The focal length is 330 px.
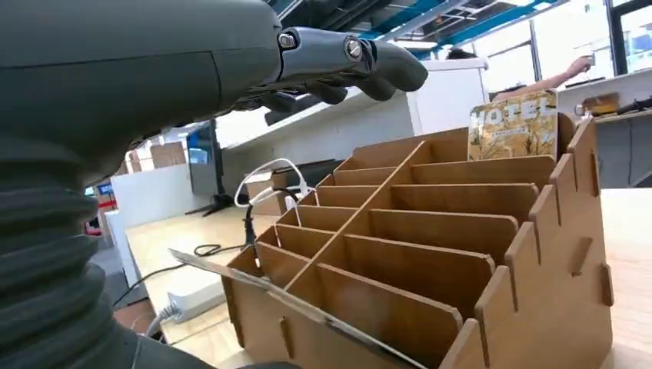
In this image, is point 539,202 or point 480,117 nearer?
point 539,202

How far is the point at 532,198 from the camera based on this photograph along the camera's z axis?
0.146m

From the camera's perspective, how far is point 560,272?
14.1 cm

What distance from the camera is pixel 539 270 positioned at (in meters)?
0.129

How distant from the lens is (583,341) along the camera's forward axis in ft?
0.526

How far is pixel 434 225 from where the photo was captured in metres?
0.169

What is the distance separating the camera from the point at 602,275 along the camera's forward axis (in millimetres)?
174

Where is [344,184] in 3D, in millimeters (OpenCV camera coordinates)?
(10, -6, 300)

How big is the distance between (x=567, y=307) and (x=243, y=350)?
0.731 ft

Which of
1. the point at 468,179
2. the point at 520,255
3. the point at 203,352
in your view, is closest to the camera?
the point at 520,255

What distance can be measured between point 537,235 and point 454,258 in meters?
0.033

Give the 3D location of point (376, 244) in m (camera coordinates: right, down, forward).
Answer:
(0.022, 0.028, 0.173)

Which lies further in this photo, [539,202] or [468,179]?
[468,179]

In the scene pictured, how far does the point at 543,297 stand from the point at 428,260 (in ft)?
0.151

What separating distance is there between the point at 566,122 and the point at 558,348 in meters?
0.113

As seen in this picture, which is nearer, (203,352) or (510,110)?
(510,110)

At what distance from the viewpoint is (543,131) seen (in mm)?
179

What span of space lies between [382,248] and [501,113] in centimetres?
11.2

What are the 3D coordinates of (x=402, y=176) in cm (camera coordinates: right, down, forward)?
(4.7, -1.0, 22.8)

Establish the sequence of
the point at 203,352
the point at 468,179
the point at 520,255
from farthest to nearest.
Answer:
the point at 203,352 > the point at 468,179 > the point at 520,255

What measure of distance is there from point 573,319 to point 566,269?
0.027 metres

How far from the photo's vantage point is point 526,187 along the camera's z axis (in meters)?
0.148

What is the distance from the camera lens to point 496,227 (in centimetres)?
14.2
